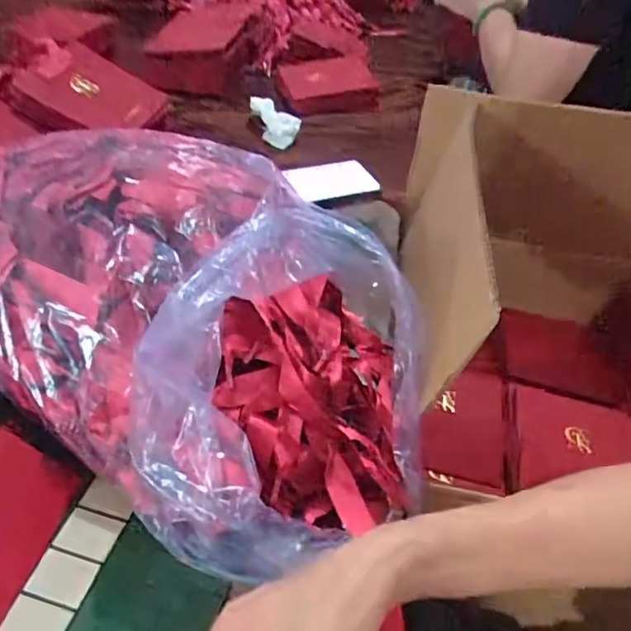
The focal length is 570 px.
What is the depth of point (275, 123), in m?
0.836
